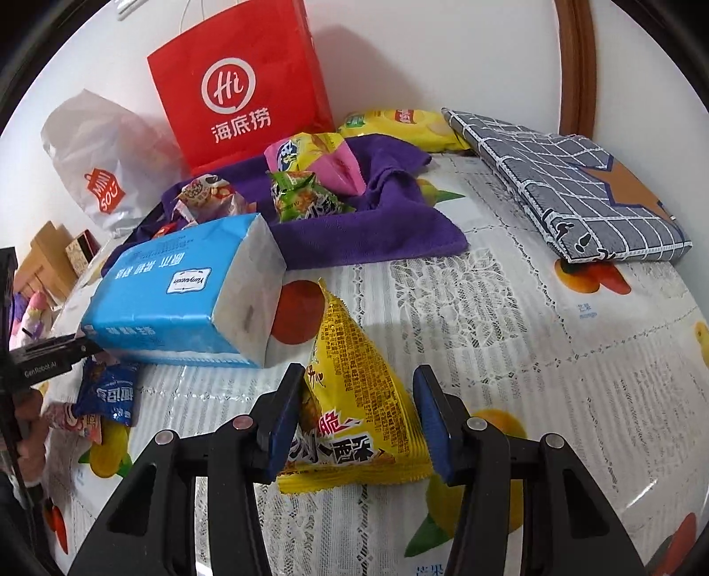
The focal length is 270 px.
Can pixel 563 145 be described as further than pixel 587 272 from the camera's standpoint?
Yes

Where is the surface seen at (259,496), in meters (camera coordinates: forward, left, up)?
(0.098, 0.048, -0.092)

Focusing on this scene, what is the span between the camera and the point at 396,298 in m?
0.167

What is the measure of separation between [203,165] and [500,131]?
1.498 ft

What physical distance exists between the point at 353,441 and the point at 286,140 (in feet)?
0.891

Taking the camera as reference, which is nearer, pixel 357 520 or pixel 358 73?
pixel 357 520

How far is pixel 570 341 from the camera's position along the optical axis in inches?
4.89

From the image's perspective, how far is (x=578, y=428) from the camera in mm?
93

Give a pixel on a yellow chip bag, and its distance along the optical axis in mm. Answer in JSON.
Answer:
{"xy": [399, 126], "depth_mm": 312}

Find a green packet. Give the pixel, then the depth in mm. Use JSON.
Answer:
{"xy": [301, 197], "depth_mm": 190}

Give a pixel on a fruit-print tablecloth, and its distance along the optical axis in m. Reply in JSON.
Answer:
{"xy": [510, 319], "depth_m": 0.143}

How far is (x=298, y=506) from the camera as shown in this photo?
0.095 m

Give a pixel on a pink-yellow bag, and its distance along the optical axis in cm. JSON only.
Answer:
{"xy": [319, 160], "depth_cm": 22.4}

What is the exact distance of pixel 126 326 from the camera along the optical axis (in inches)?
4.55

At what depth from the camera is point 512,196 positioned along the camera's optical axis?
0.231m

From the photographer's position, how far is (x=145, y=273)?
0.132 metres

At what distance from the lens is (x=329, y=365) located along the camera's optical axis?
0.099 m

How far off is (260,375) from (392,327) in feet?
0.265

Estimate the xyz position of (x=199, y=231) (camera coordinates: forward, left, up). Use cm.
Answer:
(14.8, 10.2, 4.4)

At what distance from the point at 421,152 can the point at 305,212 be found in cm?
16.8

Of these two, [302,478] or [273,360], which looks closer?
[302,478]

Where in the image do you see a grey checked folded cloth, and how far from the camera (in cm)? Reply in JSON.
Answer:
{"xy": [567, 182], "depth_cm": 21.0}

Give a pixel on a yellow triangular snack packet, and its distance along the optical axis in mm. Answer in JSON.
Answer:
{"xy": [355, 399], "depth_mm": 95}
